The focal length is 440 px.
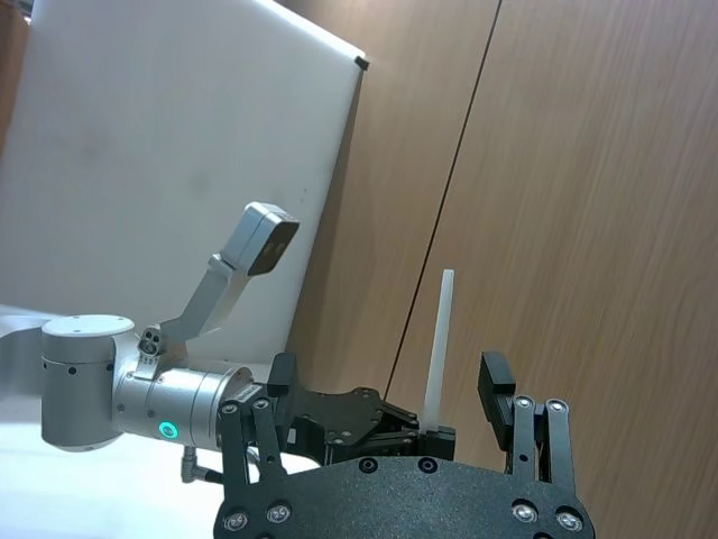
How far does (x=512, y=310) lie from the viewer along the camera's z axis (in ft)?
1.676

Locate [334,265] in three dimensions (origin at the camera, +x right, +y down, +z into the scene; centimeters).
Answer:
(-5.2, -0.8, 87.2)

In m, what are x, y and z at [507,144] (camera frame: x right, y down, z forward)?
(0.187, -0.160, 0.562)

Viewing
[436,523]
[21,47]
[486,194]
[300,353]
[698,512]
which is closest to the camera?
[436,523]

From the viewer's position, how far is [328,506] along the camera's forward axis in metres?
0.100

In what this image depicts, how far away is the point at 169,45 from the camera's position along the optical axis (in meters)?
0.748

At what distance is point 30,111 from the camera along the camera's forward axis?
2.234 feet

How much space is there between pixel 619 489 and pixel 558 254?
0.229 m

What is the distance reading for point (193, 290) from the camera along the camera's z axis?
0.864 meters

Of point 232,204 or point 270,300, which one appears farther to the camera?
point 270,300

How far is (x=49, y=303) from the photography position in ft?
2.457

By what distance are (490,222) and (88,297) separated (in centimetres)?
69.2

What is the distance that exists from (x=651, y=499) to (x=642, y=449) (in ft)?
0.125

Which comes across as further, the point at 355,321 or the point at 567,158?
the point at 355,321

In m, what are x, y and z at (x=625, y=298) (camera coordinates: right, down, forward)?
(0.247, 0.027, 0.409)

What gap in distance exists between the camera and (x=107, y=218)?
0.762 metres

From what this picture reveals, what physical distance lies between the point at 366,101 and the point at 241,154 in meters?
0.269

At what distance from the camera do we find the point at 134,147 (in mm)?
757

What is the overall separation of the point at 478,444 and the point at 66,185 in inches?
29.24

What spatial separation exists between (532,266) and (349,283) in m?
0.381

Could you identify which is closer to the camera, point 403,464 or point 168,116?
point 403,464

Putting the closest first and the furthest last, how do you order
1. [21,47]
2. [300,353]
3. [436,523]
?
[436,523], [21,47], [300,353]

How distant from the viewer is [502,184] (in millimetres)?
557
